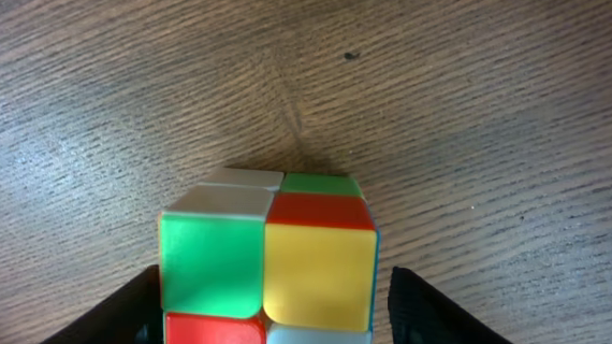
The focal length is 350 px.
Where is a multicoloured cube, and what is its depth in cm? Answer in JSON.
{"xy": [268, 237], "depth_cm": 7.6}
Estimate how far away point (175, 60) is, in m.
0.123
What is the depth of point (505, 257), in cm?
12.5
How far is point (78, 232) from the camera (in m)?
0.136
